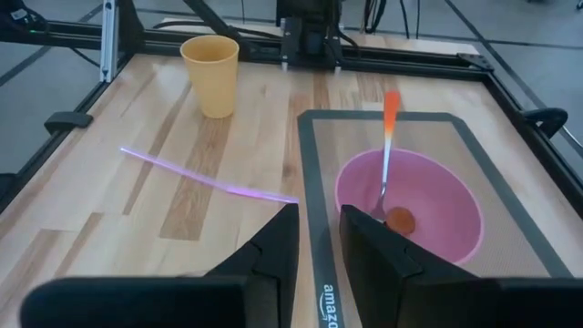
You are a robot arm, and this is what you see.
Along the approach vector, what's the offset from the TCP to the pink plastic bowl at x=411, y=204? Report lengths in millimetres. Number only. 231
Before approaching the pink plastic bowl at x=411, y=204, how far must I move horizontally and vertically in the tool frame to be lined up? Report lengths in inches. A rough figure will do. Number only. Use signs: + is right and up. (5, -5)
